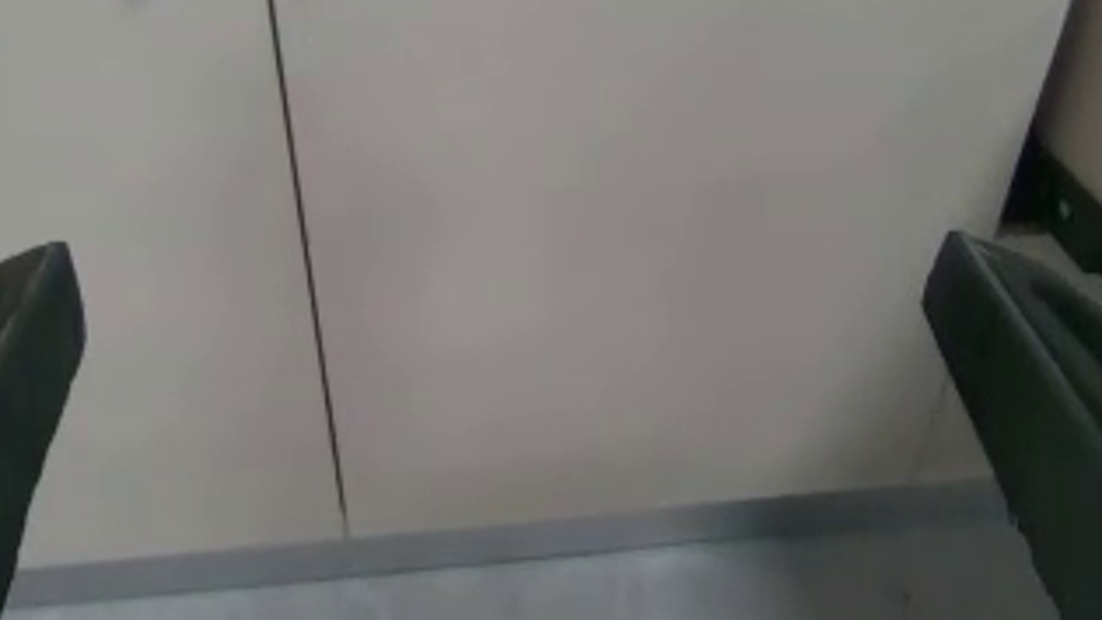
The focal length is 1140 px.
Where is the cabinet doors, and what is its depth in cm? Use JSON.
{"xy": [645, 40], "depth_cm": 57.7}
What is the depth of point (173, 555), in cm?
80.2
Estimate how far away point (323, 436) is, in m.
0.742
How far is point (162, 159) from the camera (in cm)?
59.5
